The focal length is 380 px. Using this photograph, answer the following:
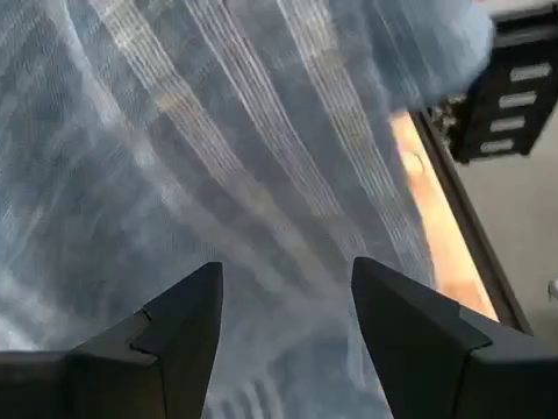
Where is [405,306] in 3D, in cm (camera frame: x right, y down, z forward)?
(2.6, 2.0, 7.9)

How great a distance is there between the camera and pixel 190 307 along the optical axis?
73mm

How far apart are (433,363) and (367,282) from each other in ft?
0.10

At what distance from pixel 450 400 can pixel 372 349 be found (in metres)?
0.03

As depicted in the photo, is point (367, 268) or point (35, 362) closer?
point (35, 362)

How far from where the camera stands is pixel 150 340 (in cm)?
6.1

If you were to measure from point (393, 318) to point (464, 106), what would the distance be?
555mm

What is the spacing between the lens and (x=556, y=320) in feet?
3.12

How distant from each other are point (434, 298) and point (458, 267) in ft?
0.96

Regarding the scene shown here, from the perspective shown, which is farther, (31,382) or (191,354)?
(191,354)

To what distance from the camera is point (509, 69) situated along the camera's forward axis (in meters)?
0.50

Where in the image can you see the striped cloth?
(231,175)

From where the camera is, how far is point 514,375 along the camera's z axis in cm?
5.1

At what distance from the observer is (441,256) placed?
0.35 meters

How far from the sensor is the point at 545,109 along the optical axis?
1.827ft

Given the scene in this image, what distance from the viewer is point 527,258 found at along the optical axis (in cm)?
105.5

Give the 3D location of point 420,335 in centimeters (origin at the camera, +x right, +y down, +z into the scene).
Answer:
(2.7, 2.4, 7.4)

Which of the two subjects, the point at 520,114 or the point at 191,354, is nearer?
the point at 191,354
